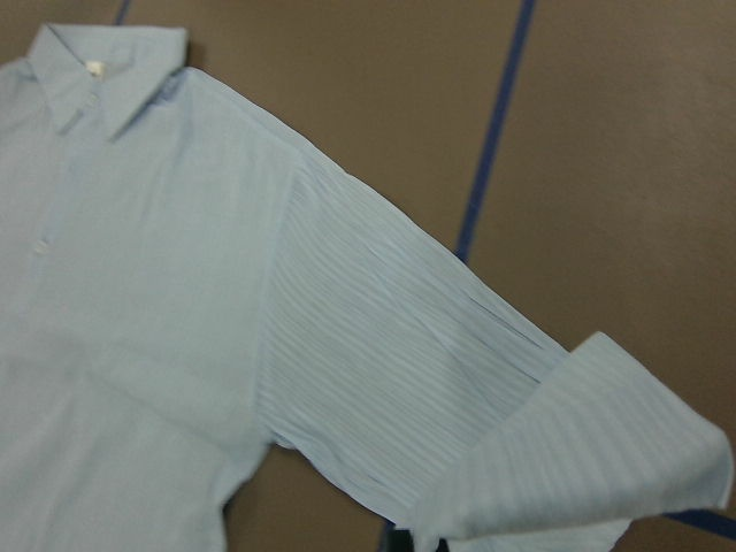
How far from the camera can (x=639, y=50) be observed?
33.6 cm

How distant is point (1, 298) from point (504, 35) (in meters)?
0.455

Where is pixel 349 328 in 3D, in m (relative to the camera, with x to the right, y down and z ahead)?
(-0.014, 0.036, 0.352)

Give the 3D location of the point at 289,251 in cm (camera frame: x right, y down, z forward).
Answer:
(-5.7, -1.6, 38.0)

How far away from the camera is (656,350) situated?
292 millimetres

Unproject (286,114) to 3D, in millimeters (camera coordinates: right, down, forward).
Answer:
(-64, -124, 411)

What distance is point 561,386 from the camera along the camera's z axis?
279mm

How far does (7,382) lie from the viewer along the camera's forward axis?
429 mm

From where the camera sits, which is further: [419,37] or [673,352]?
[419,37]

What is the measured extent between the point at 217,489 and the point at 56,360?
6.98 inches

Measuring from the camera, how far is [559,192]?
0.330 meters

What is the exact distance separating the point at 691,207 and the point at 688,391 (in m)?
0.104

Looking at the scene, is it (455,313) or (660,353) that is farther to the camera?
(455,313)

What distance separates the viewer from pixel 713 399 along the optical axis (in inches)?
10.93

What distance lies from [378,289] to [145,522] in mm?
223

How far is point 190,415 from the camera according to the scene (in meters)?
0.367

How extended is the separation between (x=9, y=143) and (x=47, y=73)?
0.077 meters

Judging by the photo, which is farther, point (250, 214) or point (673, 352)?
point (250, 214)

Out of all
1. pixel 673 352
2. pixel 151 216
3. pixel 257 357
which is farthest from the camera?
pixel 151 216

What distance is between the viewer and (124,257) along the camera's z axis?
0.423m

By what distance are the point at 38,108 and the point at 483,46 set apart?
415mm

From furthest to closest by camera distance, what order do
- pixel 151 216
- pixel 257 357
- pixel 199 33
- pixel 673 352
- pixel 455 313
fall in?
pixel 199 33
pixel 151 216
pixel 257 357
pixel 455 313
pixel 673 352

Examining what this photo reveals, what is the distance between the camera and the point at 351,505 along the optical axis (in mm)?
323
